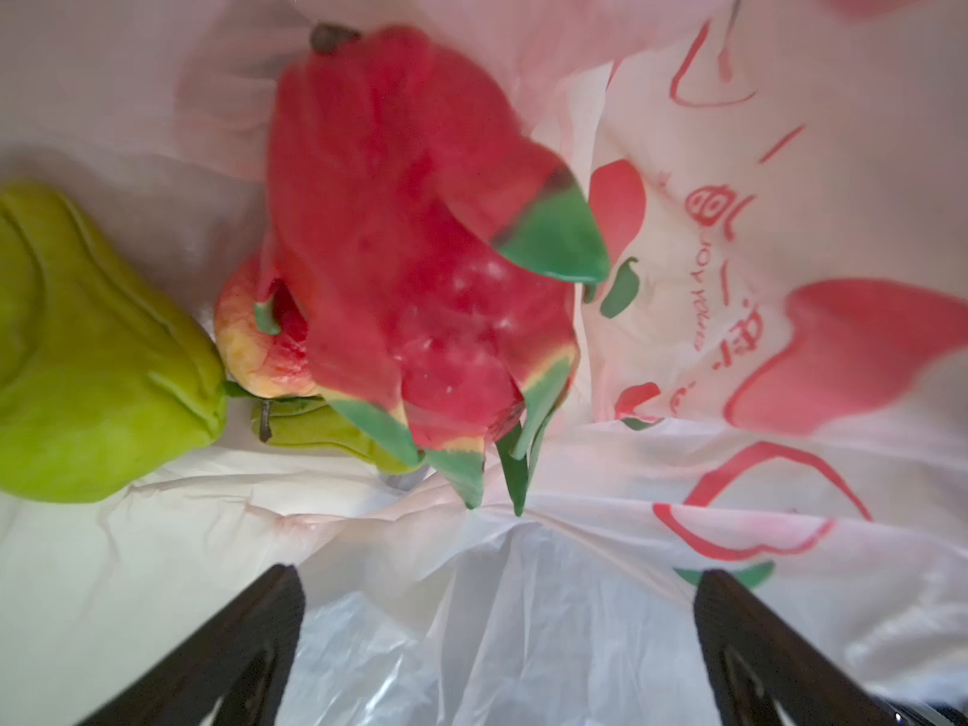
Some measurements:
How much reach is still needed along the approach axis to get level with the red-yellow fruit at pixel (x=254, y=359)?
~2.7 inches.
How much reach is still needed along the approach axis to get level with the red dragon fruit at pixel (x=423, y=282)?
~1.3 inches.
What left-right and up-down translation of the end effector aligns it with the red-yellow fruit at pixel (x=254, y=359), leaving depth alone?
Left 3.5 inches, up 0.9 inches.
For this frame, decide whether the end effector is aligned with the red dragon fruit at pixel (x=423, y=282) to within 1 inch.
No.
